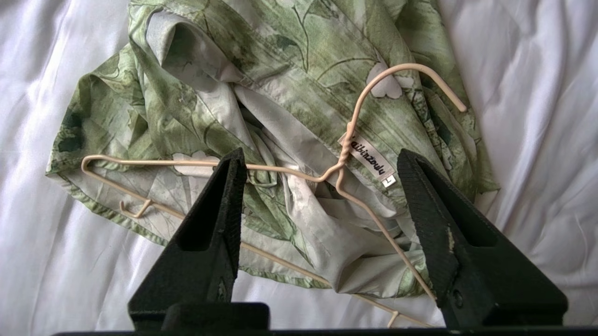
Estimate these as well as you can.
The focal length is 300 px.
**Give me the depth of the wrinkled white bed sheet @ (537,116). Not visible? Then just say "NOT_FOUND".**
About 11.3 inches.

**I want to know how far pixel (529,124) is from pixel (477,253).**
About 11.4 inches.

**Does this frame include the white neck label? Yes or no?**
Yes.

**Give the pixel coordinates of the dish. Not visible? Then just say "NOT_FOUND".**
NOT_FOUND

